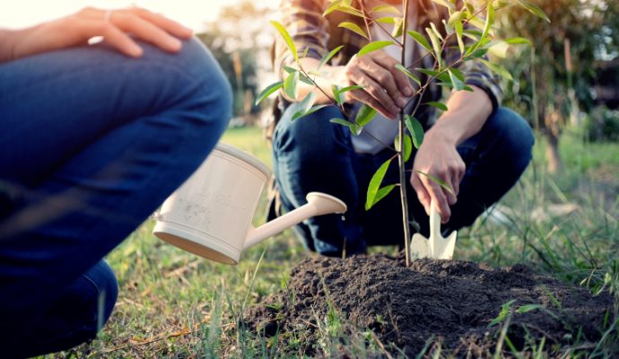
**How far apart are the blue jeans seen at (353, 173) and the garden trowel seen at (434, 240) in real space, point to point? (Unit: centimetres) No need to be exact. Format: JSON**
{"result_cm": 29}

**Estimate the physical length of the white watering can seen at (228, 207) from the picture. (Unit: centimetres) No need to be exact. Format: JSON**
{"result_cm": 35}

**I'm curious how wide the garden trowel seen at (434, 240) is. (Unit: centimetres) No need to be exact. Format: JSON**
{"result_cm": 8}

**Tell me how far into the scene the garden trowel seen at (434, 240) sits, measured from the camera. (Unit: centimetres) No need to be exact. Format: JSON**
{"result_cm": 175}

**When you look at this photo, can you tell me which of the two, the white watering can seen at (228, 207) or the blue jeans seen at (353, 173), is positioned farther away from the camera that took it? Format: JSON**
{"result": "blue jeans"}

